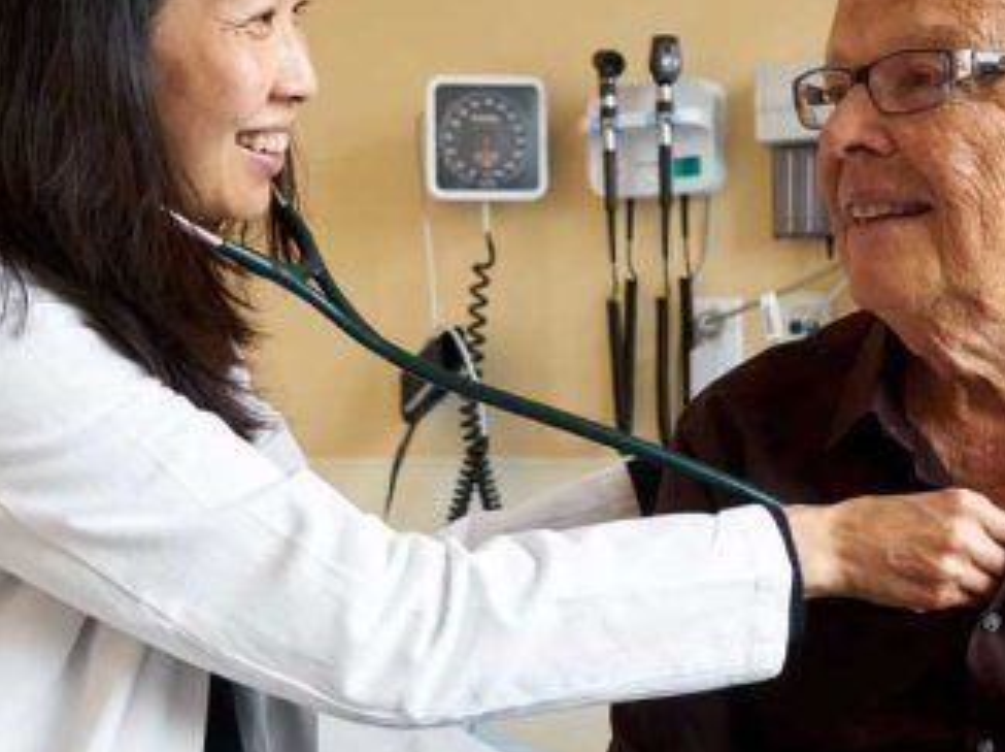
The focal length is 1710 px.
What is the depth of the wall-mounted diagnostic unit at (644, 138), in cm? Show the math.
Endpoints: (586, 136), (724, 136)
Actual span ≈ 18.2 cm
Span in the image = 724 − 586 = 138 px
Depth = focal length × actual span / span in the image = 1710 × 18.2 / 138 = 225.5 cm
